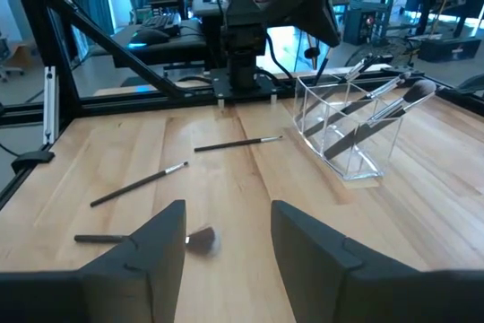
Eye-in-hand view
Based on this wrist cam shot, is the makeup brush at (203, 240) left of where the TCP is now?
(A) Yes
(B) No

(A) Yes

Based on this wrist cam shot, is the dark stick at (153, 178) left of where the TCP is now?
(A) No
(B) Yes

(B) Yes

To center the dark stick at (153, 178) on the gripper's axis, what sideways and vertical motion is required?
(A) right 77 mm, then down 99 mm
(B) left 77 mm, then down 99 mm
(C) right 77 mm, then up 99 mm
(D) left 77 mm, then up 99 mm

(B) left 77 mm, then down 99 mm

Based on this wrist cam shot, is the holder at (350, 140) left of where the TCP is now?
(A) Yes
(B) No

(B) No

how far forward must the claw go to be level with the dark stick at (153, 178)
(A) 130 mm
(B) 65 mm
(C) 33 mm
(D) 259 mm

(D) 259 mm

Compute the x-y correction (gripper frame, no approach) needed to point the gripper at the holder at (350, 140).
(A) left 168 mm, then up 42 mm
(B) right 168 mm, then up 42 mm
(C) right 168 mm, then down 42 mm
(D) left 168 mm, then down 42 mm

(C) right 168 mm, then down 42 mm

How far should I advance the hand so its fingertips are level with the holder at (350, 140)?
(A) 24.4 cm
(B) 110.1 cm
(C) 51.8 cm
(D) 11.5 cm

(A) 24.4 cm

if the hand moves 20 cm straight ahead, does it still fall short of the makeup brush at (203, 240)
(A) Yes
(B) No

(B) No

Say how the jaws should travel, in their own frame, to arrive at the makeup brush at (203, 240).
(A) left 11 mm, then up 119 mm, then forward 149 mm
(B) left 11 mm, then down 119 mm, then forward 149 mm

(B) left 11 mm, then down 119 mm, then forward 149 mm

